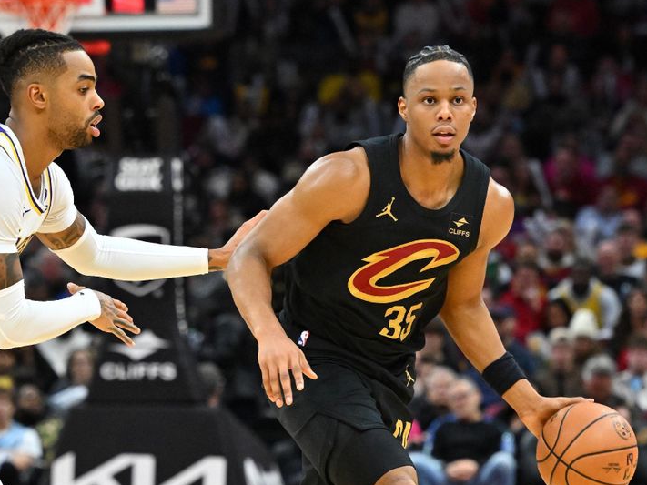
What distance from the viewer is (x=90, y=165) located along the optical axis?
24939 mm

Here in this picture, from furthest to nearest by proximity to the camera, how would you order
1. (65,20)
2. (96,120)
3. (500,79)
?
(500,79) → (65,20) → (96,120)

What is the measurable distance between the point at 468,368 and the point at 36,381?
3.60 metres

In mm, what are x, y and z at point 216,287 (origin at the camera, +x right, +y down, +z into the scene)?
(-970, 403, 23232)

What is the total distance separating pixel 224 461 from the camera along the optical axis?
645 inches

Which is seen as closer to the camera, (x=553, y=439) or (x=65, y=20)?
(x=553, y=439)

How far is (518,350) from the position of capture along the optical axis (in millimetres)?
19996

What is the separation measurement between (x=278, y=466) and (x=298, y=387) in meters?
11.3

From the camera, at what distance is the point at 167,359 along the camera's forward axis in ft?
55.4

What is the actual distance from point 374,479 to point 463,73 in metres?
1.60

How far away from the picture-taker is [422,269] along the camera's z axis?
9745mm

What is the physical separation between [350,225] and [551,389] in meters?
9.82

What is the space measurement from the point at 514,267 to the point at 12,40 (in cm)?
1528

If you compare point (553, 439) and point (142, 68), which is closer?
point (553, 439)

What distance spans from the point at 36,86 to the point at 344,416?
1.73 m

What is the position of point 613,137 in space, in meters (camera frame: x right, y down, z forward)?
(3.12, -1.13, 27.70)

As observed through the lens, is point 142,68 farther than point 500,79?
No

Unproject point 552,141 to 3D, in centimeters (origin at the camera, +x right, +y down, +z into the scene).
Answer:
(248, -109, 2787)

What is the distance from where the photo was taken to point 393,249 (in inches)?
377

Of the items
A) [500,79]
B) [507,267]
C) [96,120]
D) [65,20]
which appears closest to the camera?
[96,120]

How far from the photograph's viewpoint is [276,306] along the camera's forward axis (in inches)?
871

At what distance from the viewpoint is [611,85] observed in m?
29.1

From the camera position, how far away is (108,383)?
16.9 metres
